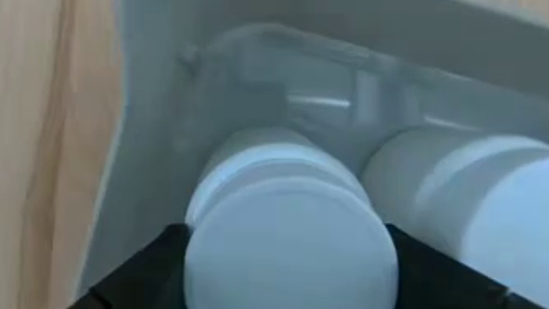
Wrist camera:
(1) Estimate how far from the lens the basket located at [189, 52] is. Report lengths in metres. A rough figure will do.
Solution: 0.15 metres
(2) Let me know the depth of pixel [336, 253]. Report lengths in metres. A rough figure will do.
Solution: 0.08 metres
